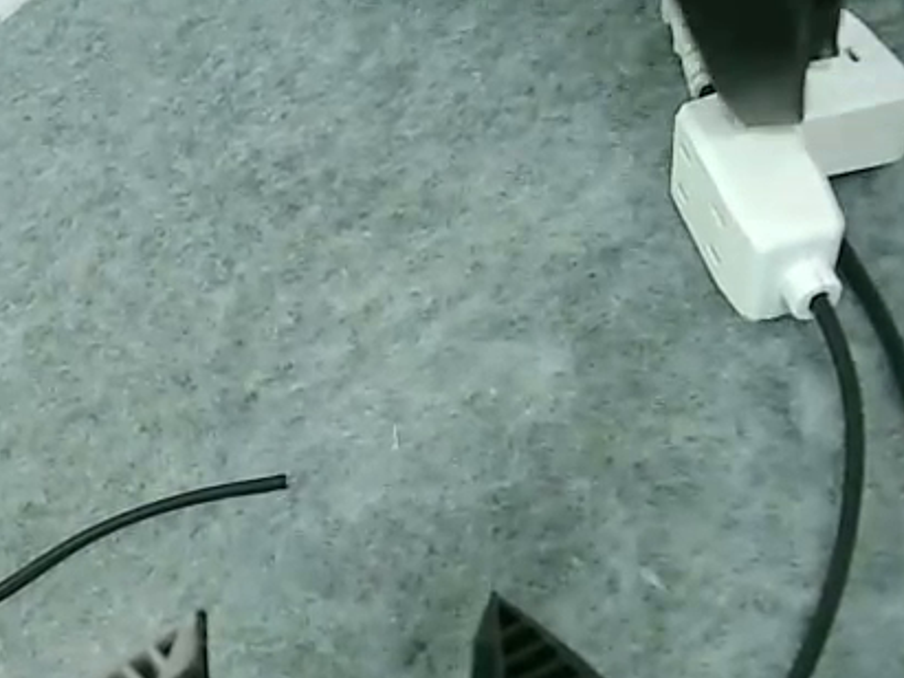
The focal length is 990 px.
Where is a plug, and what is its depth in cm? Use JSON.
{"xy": [759, 212], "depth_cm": 21.6}
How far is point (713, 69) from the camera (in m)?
0.194
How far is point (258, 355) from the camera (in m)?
0.274
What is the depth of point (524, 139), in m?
0.281
